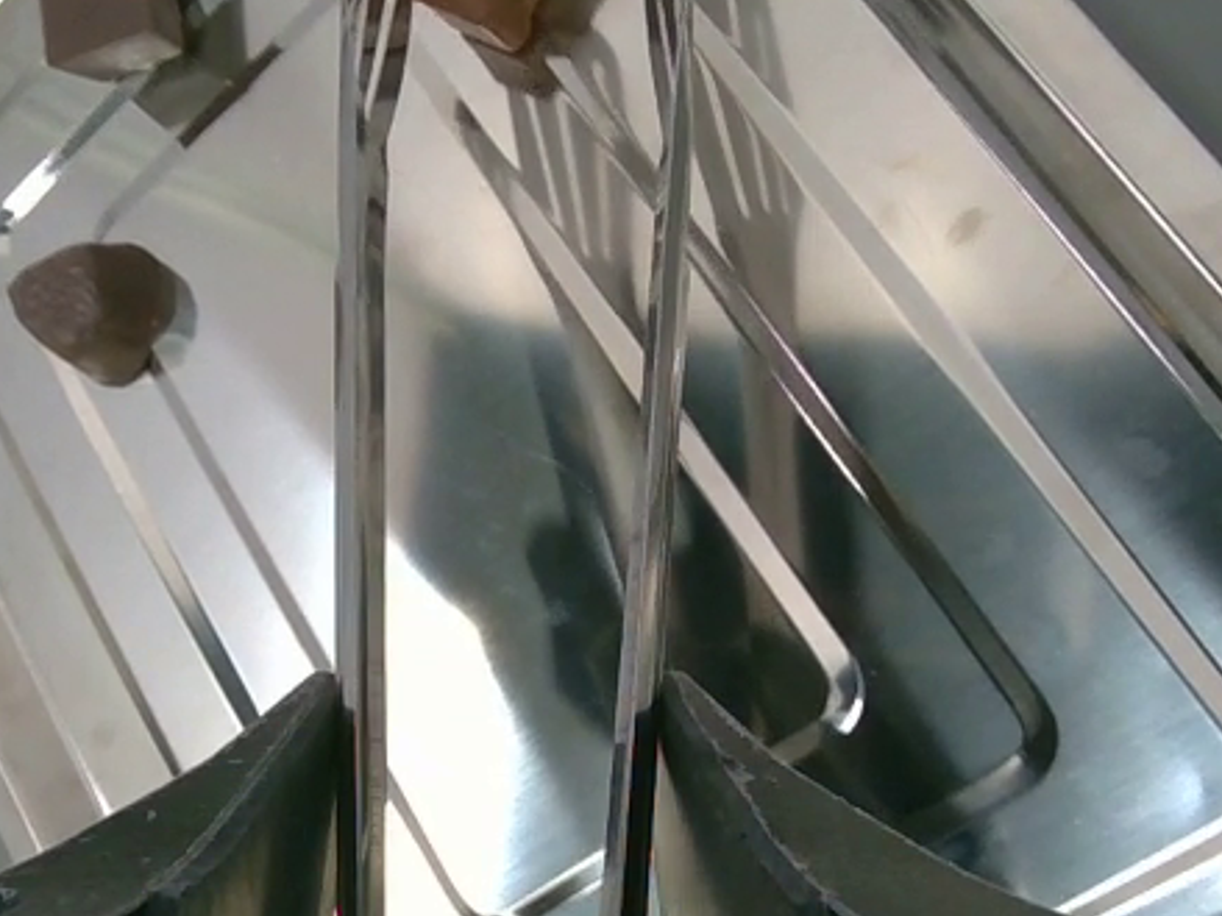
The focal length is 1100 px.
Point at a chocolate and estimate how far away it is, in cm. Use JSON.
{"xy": [96, 302], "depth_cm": 22.5}
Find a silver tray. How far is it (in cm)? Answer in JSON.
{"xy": [1048, 577], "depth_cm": 17.1}
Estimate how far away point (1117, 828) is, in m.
0.166
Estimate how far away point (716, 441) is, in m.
0.191
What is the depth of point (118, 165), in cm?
24.2
